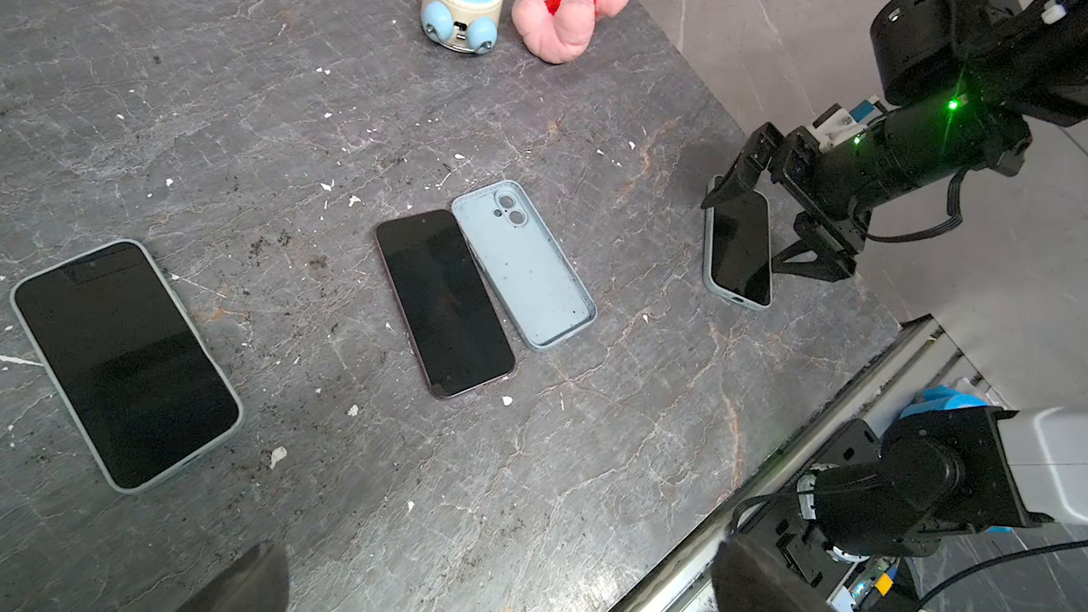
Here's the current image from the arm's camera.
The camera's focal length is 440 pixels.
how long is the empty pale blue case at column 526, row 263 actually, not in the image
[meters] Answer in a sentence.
From one end to the other, the empty pale blue case at column 526, row 263 is roughly 0.152 metres.

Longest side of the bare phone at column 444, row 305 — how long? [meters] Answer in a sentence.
End to end, the bare phone at column 444, row 305 spans about 0.145 metres.

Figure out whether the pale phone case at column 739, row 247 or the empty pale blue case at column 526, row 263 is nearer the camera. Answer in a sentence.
Of the empty pale blue case at column 526, row 263 and the pale phone case at column 739, row 247, the one in front from the camera's view is the empty pale blue case.

